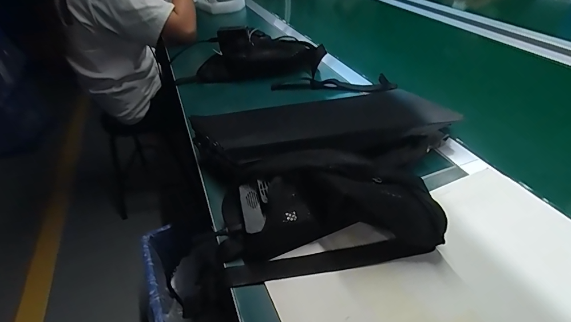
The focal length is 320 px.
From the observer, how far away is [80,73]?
1.042 m

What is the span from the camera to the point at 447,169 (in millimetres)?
457

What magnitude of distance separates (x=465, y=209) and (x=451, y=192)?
0.030 m

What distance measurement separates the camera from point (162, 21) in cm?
90.1

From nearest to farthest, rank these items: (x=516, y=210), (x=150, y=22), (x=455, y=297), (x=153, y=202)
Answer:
(x=455, y=297)
(x=516, y=210)
(x=150, y=22)
(x=153, y=202)

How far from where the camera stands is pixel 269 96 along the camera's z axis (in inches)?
27.18

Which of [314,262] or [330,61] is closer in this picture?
[314,262]

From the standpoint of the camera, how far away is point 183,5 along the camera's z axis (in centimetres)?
92.6

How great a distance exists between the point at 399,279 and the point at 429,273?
34 millimetres

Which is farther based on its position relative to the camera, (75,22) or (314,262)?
(75,22)

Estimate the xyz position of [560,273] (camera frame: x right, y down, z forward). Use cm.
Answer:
(28.4, 11.5, 33.1)

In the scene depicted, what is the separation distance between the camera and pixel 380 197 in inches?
14.31

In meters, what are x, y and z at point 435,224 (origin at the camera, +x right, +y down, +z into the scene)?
(0.158, 0.067, 0.338)

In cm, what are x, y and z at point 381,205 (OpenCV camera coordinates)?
(11.0, 5.1, 36.9)

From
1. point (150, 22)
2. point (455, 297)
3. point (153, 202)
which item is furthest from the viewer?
point (153, 202)

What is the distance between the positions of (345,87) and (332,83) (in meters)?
0.029

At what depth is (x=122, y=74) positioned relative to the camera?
109.8 centimetres

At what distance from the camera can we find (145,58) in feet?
3.664

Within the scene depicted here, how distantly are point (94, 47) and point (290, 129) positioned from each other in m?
0.870

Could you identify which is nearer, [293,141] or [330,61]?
[293,141]

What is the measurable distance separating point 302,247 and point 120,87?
961 mm

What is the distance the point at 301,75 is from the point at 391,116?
0.281 metres

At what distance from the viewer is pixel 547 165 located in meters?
0.833
